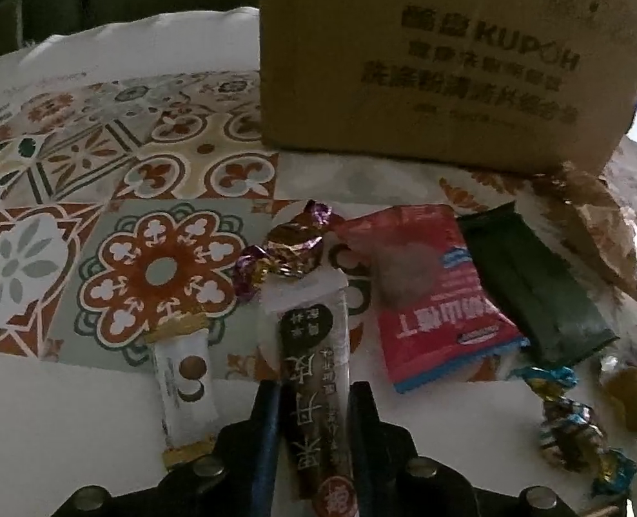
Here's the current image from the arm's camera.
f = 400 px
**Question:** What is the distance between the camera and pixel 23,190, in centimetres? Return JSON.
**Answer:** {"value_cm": 20.1}

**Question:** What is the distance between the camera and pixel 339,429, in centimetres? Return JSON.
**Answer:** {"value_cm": 10.1}

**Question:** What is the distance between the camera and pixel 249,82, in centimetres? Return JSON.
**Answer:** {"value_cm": 30.1}

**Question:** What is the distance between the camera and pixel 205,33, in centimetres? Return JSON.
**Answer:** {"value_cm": 42.2}

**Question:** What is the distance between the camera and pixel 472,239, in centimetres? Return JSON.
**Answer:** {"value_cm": 17.1}

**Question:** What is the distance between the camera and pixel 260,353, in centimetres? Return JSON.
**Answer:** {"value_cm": 13.8}

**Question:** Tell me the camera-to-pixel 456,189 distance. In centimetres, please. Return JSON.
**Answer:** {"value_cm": 21.4}

